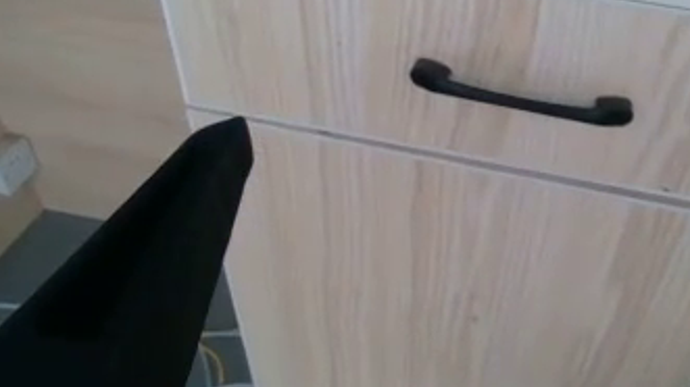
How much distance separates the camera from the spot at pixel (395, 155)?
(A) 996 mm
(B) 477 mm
B
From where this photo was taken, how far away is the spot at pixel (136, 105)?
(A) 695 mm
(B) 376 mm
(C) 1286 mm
C
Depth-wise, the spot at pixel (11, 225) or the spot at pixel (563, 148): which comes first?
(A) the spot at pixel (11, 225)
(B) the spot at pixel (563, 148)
B
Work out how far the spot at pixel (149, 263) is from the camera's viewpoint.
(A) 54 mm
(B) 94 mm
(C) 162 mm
B
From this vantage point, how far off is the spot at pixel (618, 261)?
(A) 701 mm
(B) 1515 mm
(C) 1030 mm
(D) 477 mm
D
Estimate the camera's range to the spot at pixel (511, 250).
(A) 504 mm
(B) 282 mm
A
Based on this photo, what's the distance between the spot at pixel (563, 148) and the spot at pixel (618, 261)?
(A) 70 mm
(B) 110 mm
B
